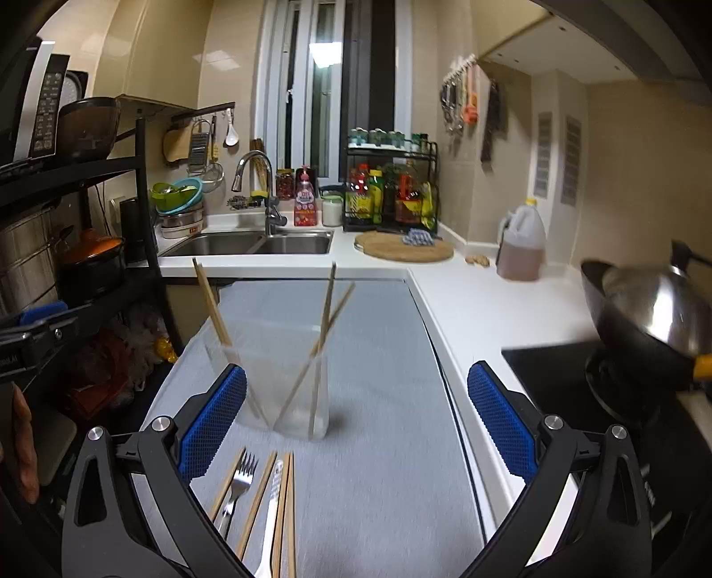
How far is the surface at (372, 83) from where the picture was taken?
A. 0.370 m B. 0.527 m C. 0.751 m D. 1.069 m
D.
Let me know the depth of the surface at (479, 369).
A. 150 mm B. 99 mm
B.
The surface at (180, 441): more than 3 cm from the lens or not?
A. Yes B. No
A.
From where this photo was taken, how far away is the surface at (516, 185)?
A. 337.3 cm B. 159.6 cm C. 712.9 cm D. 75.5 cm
D.
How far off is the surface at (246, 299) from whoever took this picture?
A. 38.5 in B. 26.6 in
B.
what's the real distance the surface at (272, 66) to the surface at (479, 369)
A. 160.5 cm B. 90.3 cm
A.
